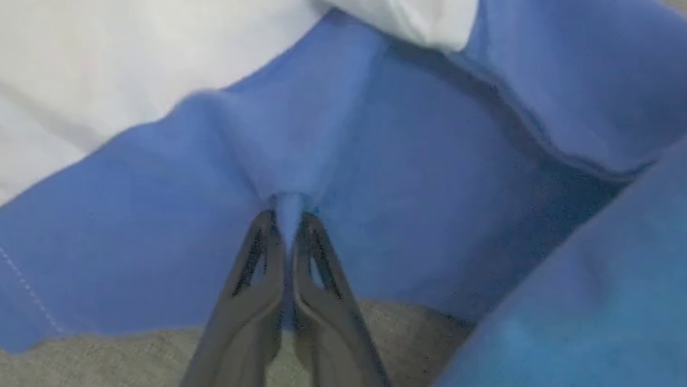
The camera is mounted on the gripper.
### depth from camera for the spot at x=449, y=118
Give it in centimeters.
Its depth is about 11.6 centimeters.

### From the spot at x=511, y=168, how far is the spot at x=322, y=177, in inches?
My estimate is 1.8 inches.

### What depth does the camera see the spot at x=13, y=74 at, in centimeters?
The depth is 10.1 centimeters.

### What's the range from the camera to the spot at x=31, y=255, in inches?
4.2 inches.

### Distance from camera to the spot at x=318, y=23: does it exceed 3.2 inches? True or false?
True.

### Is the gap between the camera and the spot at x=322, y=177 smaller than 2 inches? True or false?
False.

